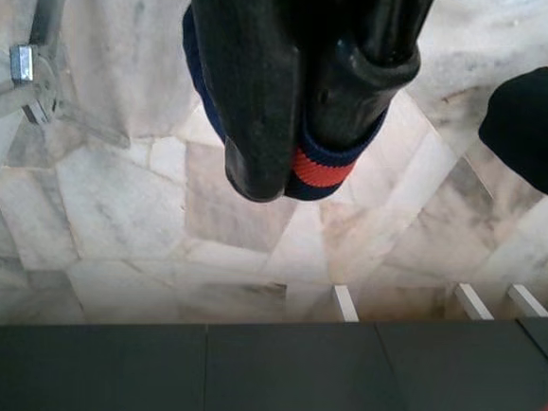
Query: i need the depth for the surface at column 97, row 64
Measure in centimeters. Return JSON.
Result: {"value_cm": 71.1}
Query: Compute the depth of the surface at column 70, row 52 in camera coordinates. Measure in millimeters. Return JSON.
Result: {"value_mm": 696}
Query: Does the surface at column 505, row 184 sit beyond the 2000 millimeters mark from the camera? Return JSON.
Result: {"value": false}
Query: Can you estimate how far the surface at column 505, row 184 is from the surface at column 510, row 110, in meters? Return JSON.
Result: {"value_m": 0.333}
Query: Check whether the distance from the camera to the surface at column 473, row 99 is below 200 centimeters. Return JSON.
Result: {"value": true}
